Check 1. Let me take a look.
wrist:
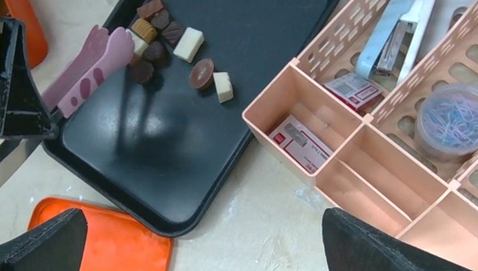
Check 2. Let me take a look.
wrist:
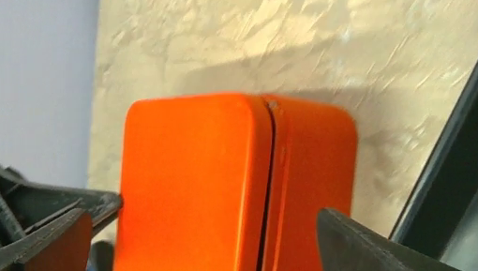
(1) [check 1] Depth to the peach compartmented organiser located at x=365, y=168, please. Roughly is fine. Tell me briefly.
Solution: Close to 40 centimetres.
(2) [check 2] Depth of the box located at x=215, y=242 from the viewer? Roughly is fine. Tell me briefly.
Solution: 21 centimetres.
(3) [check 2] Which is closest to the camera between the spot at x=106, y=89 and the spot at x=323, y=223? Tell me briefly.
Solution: Looks like the spot at x=323, y=223.
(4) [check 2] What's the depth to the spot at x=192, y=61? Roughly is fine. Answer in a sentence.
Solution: The spot at x=192, y=61 sits about 38 centimetres away.
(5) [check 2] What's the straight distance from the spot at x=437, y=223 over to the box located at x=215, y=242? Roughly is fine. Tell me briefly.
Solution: Estimated: 10 centimetres.
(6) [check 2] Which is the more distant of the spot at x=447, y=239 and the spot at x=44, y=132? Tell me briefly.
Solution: Looks like the spot at x=44, y=132.
